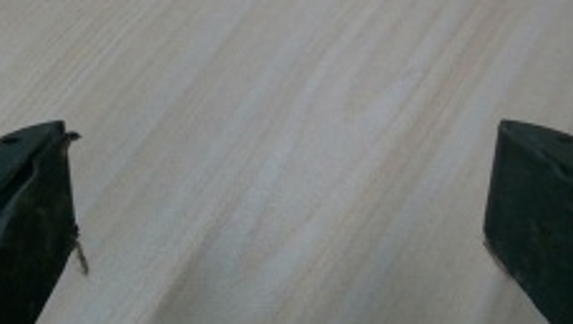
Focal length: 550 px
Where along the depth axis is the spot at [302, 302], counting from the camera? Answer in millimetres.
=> 124 millimetres.
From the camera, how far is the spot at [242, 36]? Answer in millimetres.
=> 157 millimetres.
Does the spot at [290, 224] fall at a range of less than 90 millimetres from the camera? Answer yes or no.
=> No.
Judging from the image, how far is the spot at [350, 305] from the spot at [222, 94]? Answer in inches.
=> 2.5 inches.
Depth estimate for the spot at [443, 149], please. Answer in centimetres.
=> 13.7 centimetres.
